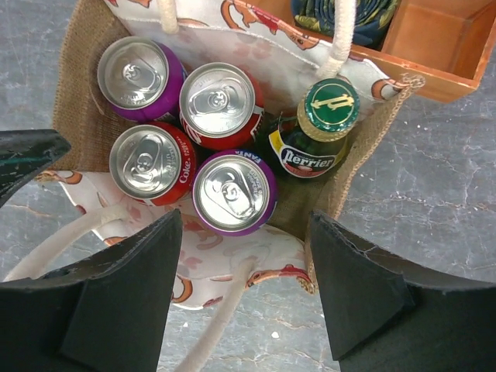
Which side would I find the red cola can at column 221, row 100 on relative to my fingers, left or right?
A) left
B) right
A
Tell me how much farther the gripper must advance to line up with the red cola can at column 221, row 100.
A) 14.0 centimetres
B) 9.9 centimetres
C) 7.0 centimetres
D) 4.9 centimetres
B
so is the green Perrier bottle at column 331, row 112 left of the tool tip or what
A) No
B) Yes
A
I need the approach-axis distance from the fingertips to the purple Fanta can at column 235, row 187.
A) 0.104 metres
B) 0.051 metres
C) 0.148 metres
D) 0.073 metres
B
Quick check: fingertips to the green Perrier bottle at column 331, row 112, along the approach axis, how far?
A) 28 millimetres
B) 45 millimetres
A
